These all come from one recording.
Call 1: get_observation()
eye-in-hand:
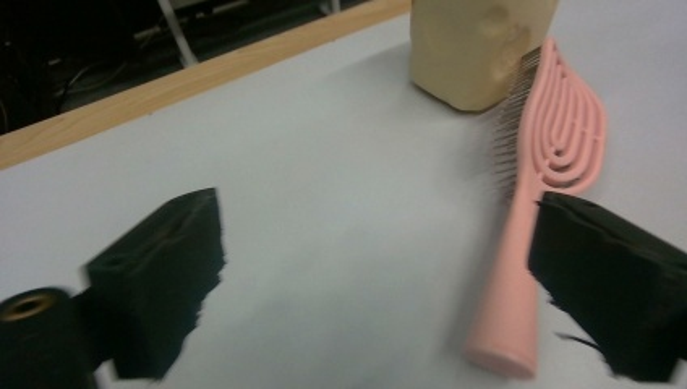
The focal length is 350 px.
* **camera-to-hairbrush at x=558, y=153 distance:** 21.2 cm
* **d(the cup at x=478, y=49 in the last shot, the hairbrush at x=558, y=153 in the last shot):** 8.7 cm
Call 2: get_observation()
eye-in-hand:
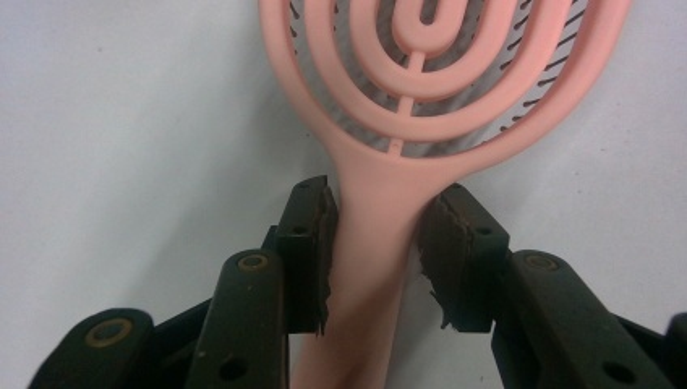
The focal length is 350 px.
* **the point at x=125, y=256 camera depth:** 12.5 cm
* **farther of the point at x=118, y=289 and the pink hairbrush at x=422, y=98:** the point at x=118, y=289
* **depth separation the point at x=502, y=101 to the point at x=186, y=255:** 5.1 cm
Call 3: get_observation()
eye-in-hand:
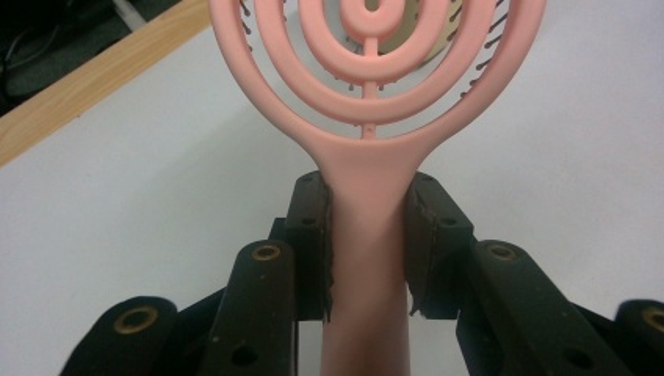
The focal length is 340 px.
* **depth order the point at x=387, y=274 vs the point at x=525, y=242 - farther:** the point at x=525, y=242
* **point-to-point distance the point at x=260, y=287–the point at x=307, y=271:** 1.4 cm
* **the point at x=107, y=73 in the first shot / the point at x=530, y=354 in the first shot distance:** 196.9 cm
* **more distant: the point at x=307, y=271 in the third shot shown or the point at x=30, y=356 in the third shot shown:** the point at x=30, y=356 in the third shot shown
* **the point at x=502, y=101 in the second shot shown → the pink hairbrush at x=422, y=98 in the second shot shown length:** 1.6 cm
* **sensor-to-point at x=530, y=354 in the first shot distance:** 14.7 cm
